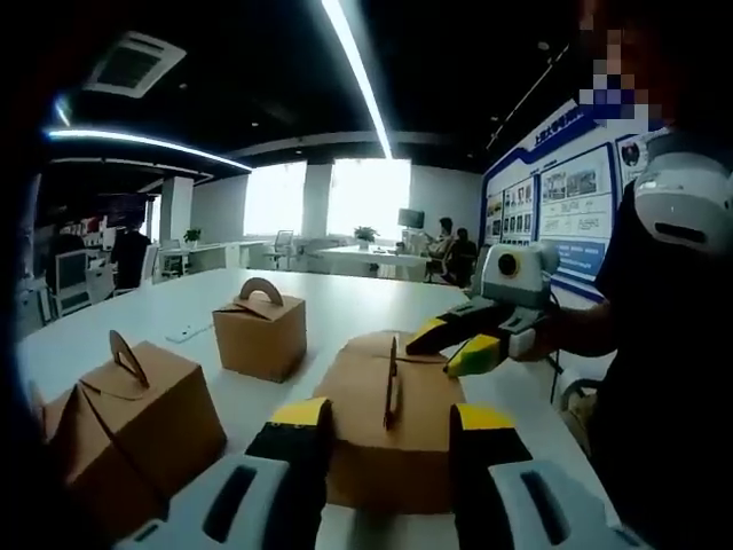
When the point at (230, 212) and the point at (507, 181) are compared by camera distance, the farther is the point at (230, 212).
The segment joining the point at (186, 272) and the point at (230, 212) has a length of 1.99 metres.
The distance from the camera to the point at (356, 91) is 2.13 metres.
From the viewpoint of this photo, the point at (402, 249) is 2.75 metres away.
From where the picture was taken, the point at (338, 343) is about 0.39 metres away.
